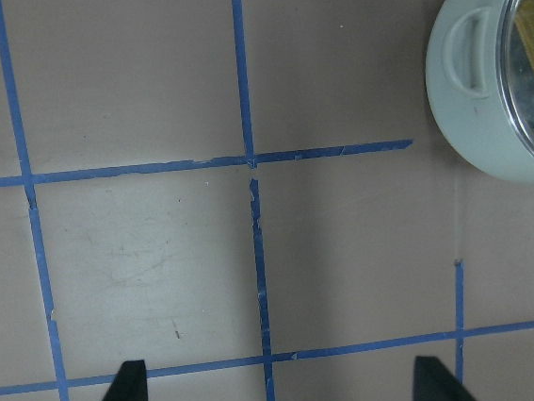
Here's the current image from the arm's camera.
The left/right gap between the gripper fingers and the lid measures 280 millimeters right.
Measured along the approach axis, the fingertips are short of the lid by 312 millimeters.
